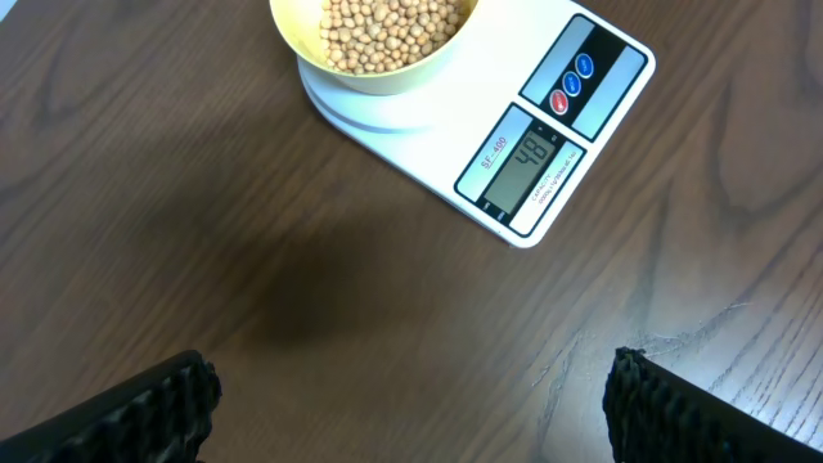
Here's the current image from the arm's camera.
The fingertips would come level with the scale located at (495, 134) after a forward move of 7 inches.
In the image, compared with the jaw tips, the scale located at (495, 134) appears higher.
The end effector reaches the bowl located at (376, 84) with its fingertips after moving 1 inch left, 2 inches up and 7 inches forward.
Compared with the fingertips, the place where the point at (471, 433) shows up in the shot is lower.
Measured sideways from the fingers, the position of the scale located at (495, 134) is 2 inches right.
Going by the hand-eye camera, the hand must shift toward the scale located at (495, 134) up.
